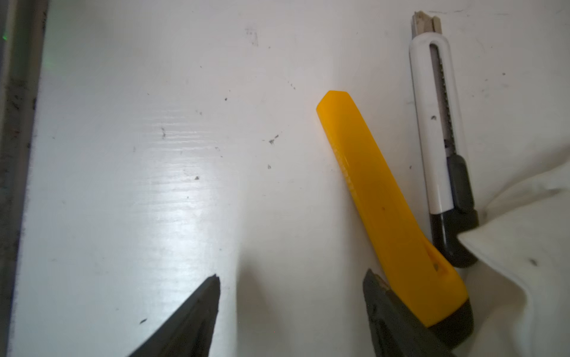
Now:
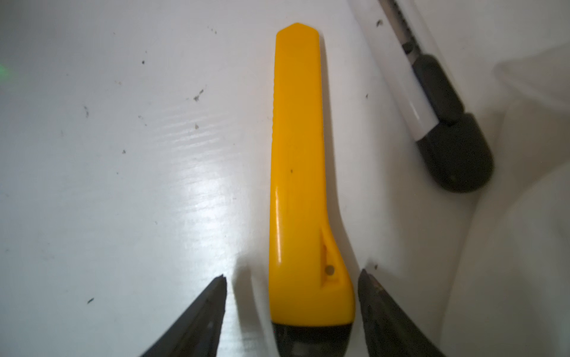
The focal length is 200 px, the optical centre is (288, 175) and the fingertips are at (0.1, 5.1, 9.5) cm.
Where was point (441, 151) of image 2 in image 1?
[447, 229]
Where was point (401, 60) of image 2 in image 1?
[441, 150]
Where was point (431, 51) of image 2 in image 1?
[462, 154]
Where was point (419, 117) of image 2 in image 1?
[440, 198]
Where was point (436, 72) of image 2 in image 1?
[462, 171]
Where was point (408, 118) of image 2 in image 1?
[430, 195]
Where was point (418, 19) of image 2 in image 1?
[460, 126]
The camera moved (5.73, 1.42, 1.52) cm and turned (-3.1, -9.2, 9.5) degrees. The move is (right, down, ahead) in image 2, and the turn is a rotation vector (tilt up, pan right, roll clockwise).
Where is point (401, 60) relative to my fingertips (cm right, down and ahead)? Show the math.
Match in image 1: (441, 150)
Lens distortion: small
Corrected for the turn = (441, 150) rotated by (3.1, 9.2, -9.5) degrees = (493, 102)
Shift in x = 493 - 401 = 92 px
Pixels from centre = 493 - 288 = 205 px
Depth = (focal length × move right - pixels from centre × move ahead) / shift = (200 × 5.73 - 205 × 1.52) / 92 = (1146 - 311.6) / 92 = 834.4 / 92 = 9.1 cm
Right of the camera ≈ 5.1 cm
Down from the camera ≈ -4.9 cm
From the fingertips = (right, down, depth) - fingertips = (5.1, -4.9, 9.1) - (0.1, 5.1, 9.5) = (5.0, -10.0, -0.4) cm
If I closed now, would that point be between the fingertips? no
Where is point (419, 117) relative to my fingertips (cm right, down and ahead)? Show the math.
Match in image 1: (440, 198)
Lens distortion: small
Corrected for the turn = (440, 198) rotated by (3.1, 9.2, -9.5) degrees = (499, 158)
Shift in x = 499 - 419 = 80 px
Pixels from centre = 499 - 288 = 211 px
Depth = (focal length × move right - pixels from centre × move ahead) / shift = (200 × 5.73 - 211 × 1.52) / 80 = (1146 - 320.72) / 80 = 825.28 / 80 = 10.3 cm
Right of the camera ≈ 6.7 cm
Down from the camera ≈ -2.8 cm
From the fingertips = (right, down, depth) - fingertips = (6.7, -2.8, 10.3) - (0.1, 5.1, 9.5) = (6.6, -7.9, 0.8) cm
If I closed now, would that point be between the fingertips? no
